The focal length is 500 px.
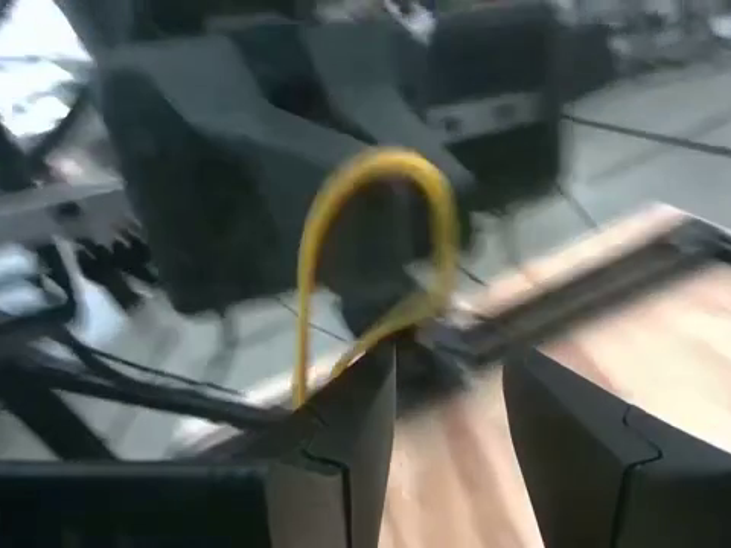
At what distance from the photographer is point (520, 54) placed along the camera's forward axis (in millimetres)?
148

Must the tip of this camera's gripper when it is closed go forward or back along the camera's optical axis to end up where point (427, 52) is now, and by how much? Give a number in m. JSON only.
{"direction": "forward", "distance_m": 0.036}

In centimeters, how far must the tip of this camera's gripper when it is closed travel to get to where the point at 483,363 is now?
46.6

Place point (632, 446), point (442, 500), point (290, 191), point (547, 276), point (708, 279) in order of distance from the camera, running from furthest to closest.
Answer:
point (547, 276) → point (708, 279) → point (442, 500) → point (290, 191) → point (632, 446)

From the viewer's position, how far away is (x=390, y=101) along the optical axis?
113 mm

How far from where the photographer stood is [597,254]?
0.627 meters

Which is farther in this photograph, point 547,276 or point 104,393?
point 547,276

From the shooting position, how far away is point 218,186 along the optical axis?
0.107 meters

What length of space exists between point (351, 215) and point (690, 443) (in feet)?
0.187

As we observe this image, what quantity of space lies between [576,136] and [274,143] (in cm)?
410.4

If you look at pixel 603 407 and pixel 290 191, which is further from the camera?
pixel 290 191

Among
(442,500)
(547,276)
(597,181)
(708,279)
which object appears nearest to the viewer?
(442,500)

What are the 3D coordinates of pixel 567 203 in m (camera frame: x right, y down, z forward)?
(1.180, -0.414, 2.804)

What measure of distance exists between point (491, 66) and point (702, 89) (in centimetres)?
416.6

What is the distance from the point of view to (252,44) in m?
0.113

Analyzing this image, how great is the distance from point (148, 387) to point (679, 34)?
15.434 ft

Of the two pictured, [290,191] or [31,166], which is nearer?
[290,191]

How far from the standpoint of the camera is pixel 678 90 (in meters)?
3.521

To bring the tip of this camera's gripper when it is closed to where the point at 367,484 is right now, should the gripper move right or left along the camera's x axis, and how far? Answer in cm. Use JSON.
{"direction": "left", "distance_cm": 1.9}

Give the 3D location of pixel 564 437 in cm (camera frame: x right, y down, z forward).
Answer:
(3.0, 2.5, 7.3)

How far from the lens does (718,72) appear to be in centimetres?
347.2

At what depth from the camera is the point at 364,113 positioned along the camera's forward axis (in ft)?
0.353

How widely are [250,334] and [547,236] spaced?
1876mm

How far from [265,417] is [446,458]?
0.207 meters

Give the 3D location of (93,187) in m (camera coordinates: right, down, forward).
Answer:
(-0.063, -0.020, 0.120)

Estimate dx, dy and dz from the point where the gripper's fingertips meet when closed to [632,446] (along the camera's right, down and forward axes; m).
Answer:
(0.015, 0.003, -0.048)

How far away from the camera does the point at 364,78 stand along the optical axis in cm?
11.4
